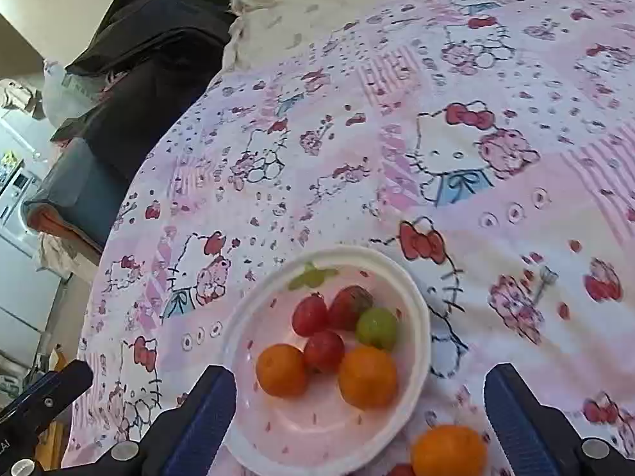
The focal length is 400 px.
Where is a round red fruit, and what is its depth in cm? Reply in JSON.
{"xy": [309, 319], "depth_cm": 31.8}
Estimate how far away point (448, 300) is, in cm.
27.5
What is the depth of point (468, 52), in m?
0.42
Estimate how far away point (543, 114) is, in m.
0.31
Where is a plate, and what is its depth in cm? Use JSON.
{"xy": [309, 440], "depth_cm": 27.8}
